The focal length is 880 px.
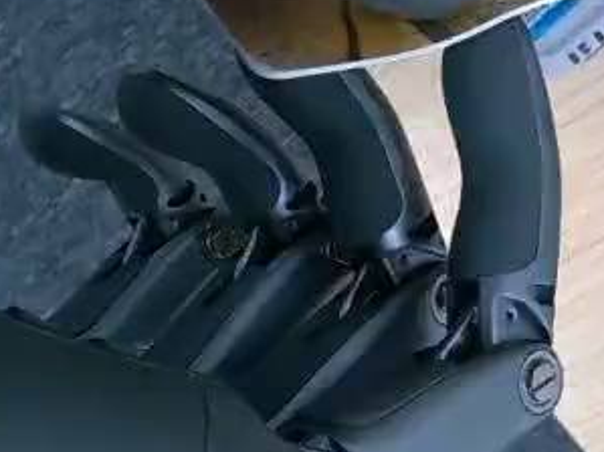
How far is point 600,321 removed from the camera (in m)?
0.248

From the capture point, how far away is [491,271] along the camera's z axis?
133 millimetres

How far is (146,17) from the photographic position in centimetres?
107.4

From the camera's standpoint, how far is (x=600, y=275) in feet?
0.796

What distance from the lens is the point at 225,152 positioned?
16.4 cm

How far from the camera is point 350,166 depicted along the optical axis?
0.479ft

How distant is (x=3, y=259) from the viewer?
1254 millimetres
